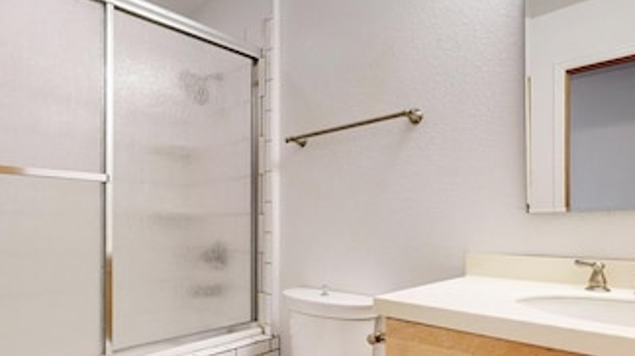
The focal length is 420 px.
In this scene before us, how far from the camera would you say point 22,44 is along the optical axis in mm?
1326

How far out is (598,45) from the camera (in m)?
1.12

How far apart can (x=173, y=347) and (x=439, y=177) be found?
1139 millimetres

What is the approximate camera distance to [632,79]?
1.07 m

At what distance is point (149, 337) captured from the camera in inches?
58.3

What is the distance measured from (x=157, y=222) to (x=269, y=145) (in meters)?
0.60

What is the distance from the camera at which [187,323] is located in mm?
1599

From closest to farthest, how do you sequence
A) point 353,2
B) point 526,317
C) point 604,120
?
point 526,317, point 604,120, point 353,2

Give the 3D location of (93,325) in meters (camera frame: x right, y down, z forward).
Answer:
(-0.74, 0.50, 1.35)

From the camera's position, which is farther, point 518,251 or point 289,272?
point 289,272

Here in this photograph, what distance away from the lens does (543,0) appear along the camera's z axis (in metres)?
1.20

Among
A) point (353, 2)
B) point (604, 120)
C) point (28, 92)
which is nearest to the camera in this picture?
point (604, 120)

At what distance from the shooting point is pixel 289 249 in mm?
1822

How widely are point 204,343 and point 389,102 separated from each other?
3.76ft

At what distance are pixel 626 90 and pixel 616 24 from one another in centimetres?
17

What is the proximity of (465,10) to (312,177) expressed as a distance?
0.80 meters

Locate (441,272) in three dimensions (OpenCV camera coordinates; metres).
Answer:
(0.40, 0.31, 1.31)

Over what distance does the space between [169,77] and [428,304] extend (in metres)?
1.34

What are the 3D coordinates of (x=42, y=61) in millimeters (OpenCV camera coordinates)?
(-852, -347, 1359)

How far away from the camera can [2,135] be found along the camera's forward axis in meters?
1.26

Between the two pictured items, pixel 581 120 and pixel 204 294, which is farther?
pixel 204 294

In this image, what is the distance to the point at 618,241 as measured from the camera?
40.1 inches
